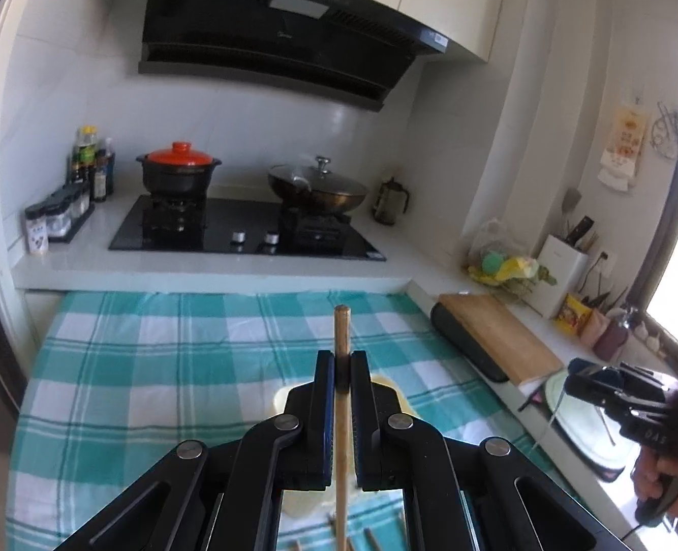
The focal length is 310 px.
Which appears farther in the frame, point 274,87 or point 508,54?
point 274,87

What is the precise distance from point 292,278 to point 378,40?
0.807 m

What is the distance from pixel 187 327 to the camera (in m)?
0.539

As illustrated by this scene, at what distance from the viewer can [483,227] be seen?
966 millimetres

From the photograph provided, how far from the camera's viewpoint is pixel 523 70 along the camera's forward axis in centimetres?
72.5

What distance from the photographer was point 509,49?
0.706m

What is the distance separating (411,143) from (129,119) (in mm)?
1086

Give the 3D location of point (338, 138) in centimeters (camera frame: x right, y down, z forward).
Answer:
(-0.3, -54.0, 115.2)

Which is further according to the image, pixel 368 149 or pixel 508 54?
pixel 368 149

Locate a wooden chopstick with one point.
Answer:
(342, 457)

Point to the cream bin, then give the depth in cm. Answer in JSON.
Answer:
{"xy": [301, 500], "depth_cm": 27.1}

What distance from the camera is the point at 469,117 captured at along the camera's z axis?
2.973ft

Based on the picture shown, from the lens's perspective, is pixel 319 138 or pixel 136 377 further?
pixel 319 138

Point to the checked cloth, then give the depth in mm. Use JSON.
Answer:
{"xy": [164, 350], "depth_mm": 471}

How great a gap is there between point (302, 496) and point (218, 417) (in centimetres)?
19.0

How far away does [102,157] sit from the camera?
2.457ft

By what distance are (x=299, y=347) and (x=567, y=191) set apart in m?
0.989

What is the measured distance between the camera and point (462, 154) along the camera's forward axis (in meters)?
0.954

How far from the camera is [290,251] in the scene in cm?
80.0

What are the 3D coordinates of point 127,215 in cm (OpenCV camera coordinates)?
(-61.0, -17.6, 74.6)
